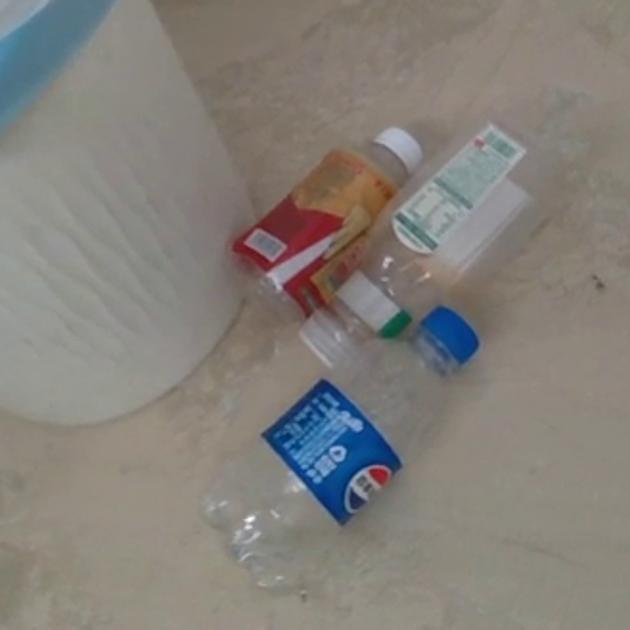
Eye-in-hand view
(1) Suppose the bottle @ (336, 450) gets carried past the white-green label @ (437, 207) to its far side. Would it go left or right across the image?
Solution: right
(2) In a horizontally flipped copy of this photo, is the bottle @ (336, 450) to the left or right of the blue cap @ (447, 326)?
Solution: right
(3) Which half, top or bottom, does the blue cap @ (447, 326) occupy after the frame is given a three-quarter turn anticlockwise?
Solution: bottom
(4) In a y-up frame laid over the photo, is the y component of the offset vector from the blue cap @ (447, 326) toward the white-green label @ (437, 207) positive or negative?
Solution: positive
